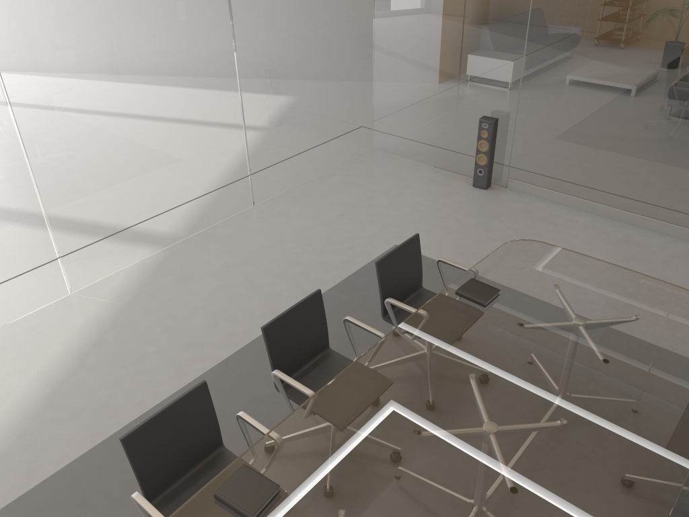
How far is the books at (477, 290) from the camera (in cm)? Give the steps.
Edge pixels: (461, 285), (494, 299)
Physical size ≈ 19.1 cm
Size in the image = √((494 - 461)² + (299 - 285)²) = 36 px
Focal length ≈ 600 px
Depth = focal length × physical size / size in the image = 600 × 19.1 / 36 = 318.3 cm
